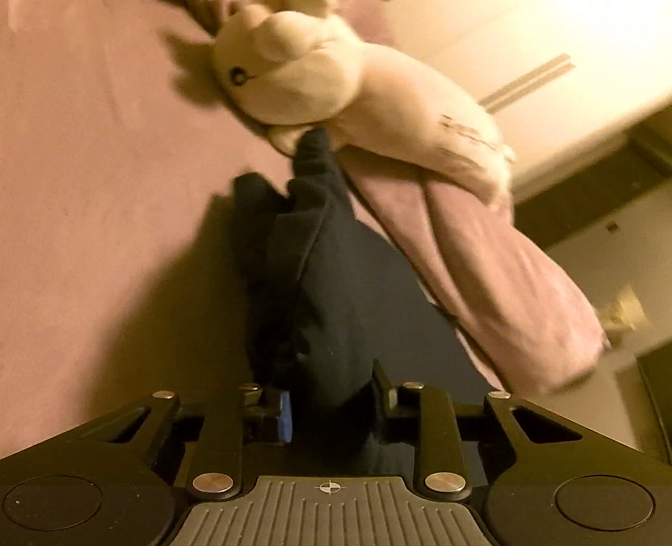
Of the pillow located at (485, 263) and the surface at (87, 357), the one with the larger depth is the pillow located at (485, 263).
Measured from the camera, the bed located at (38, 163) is 19.6 cm away.
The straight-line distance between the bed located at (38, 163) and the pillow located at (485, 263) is 62.2 cm.
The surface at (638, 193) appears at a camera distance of 256.9 cm.
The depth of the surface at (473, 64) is 172.7 cm.
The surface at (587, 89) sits 163.5 cm from the camera.
